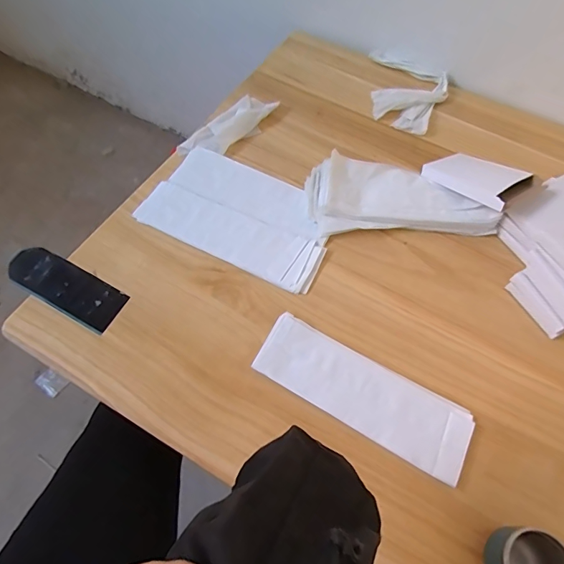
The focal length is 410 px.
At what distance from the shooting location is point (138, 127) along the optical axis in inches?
55.93

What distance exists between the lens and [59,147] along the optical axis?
1.360m

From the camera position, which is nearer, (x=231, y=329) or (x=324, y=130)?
(x=231, y=329)

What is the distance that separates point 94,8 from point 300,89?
0.788m

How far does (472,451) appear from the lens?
0.469 m

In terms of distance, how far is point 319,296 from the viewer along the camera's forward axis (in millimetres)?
547

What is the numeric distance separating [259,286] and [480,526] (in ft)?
1.182

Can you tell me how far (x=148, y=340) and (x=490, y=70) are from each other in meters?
0.893

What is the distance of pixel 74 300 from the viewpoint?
0.526 m

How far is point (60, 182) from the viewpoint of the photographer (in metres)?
1.319

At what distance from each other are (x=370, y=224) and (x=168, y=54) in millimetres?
1015

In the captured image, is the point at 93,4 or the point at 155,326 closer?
the point at 155,326

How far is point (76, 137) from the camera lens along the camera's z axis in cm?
137.9

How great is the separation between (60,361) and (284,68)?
640 mm

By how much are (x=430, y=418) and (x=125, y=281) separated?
415mm

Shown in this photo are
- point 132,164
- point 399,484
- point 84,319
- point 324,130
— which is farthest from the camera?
point 132,164

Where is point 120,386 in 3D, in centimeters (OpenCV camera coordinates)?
(-19.0, 12.3, 48.7)

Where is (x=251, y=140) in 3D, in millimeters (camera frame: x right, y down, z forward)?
(-51, -239, 684)

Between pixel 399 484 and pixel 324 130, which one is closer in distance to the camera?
pixel 399 484

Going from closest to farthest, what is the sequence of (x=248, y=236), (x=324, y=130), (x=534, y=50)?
(x=248, y=236)
(x=324, y=130)
(x=534, y=50)

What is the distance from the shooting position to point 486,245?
0.607 m

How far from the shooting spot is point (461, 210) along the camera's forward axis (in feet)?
1.957

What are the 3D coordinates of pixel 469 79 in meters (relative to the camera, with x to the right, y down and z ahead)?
(0.415, -0.450, 0.899)
